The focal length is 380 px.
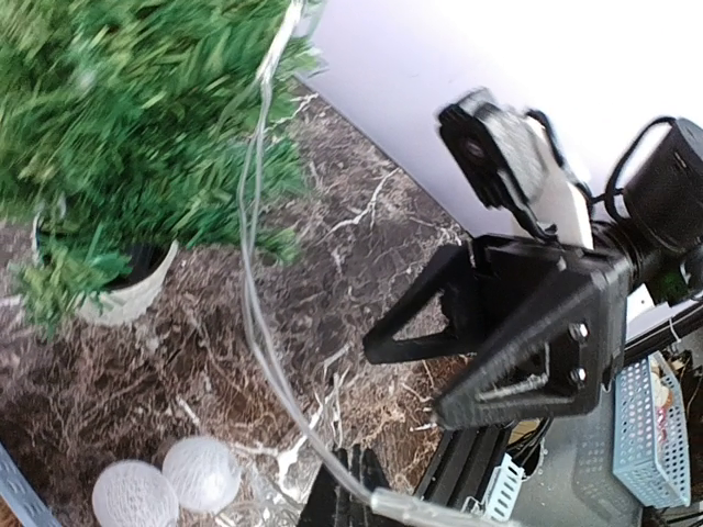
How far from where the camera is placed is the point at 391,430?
31.2 cm

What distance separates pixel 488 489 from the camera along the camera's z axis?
0.319 m

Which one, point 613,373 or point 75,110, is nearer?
point 75,110

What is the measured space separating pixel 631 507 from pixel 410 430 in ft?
1.651

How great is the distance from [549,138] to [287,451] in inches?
10.48

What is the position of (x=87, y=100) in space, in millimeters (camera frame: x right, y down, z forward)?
(-63, -40, 72)

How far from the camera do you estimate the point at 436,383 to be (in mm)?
365

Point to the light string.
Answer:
(250, 276)

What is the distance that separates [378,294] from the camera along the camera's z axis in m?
0.391

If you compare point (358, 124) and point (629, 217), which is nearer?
point (629, 217)

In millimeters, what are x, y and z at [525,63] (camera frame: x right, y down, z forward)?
(258, -283, 434)

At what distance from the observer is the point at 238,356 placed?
11.20 inches

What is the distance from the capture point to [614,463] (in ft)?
1.411

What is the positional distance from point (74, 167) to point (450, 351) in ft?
0.656

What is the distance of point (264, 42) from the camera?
118mm

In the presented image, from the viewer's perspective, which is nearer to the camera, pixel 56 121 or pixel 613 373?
pixel 56 121

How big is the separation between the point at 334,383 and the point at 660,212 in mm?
272

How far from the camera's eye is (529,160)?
0.147m
